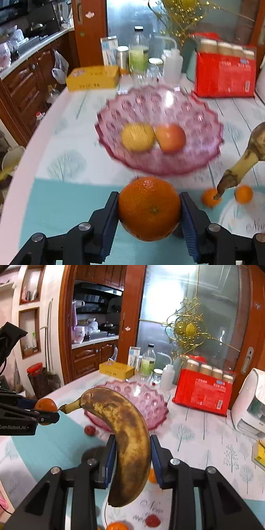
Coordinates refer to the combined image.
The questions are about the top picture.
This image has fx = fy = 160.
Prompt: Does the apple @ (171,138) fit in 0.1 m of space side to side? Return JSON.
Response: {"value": true}

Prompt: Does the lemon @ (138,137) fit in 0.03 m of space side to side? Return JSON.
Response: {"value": false}

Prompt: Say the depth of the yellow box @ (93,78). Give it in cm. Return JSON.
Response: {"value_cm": 48.5}

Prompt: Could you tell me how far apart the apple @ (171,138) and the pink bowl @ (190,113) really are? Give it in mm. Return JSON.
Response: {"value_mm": 128}

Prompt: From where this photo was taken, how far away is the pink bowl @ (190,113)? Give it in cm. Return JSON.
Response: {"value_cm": 40.3}

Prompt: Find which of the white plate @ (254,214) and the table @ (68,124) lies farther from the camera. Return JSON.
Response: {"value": "table"}

